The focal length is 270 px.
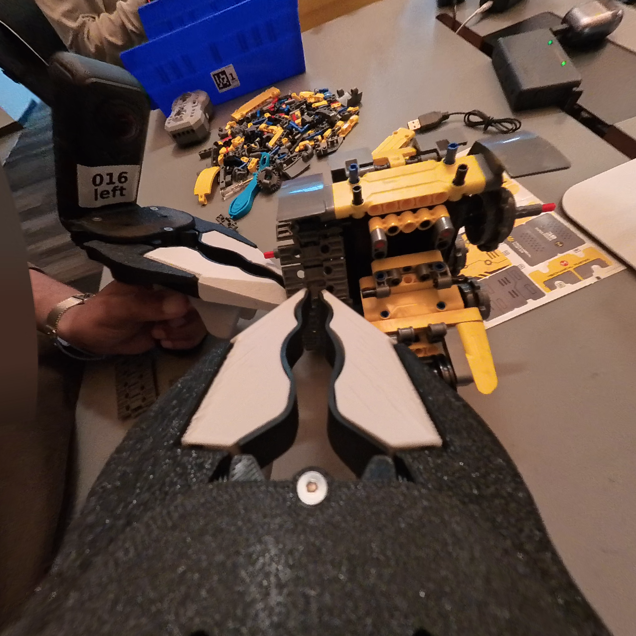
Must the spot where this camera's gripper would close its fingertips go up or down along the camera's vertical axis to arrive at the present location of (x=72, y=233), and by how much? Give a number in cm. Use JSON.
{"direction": "up", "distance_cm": 3.9}

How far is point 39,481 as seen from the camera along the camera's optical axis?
8.36 inches

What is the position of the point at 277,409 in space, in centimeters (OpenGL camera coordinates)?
(-1.1, -2.5, -7.2)

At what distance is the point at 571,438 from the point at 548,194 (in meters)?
0.219

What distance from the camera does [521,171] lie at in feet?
0.375

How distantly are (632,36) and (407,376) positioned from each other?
55.8 cm

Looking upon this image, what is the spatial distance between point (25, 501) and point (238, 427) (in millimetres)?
271

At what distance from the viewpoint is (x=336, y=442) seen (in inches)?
3.05

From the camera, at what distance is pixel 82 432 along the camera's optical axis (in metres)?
0.250

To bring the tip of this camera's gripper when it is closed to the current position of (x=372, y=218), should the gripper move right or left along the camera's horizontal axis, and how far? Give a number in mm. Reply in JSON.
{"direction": "right", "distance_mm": 28}

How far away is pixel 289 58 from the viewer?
443 mm

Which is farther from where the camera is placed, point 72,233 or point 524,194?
point 524,194

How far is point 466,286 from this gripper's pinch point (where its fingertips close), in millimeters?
86

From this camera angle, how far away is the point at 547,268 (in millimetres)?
223

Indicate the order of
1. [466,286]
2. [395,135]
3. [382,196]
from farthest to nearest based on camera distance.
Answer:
1. [395,135]
2. [466,286]
3. [382,196]

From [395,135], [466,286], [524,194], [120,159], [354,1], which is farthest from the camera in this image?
[354,1]

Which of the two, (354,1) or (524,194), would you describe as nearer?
(524,194)

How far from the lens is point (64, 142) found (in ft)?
0.502

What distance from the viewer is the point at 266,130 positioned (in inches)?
15.87

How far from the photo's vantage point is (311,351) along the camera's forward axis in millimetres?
237

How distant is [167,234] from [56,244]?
2252 millimetres

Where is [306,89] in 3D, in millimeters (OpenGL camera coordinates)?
(-19, 374, -438)

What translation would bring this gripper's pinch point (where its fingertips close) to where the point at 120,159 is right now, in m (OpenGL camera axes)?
(-0.130, 0.090, -0.023)

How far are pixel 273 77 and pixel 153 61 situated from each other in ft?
0.609

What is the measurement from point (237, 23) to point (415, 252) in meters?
0.494

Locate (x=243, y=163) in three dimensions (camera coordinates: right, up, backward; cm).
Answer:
(-10.6, 21.9, -37.8)

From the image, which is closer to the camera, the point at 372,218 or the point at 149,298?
the point at 372,218
